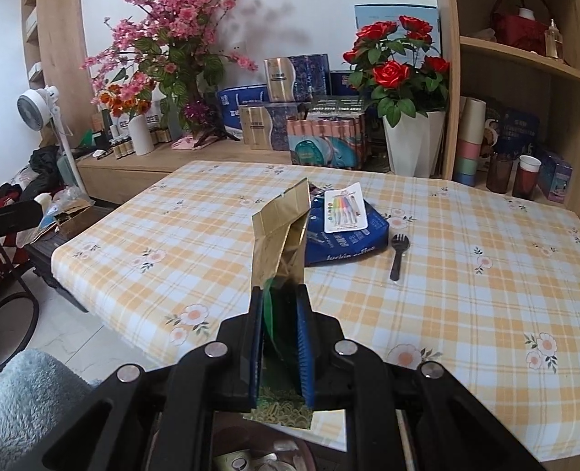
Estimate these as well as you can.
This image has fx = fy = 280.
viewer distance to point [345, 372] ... 76 millimeters
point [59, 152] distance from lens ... 1369 millimeters
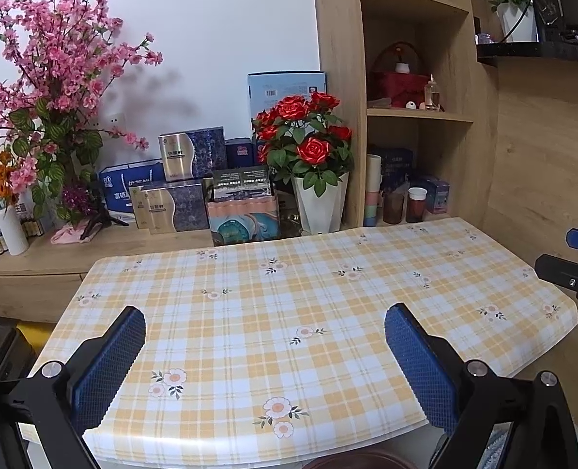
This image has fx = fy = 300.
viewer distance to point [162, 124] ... 991 millimeters
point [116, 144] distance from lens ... 994 millimeters
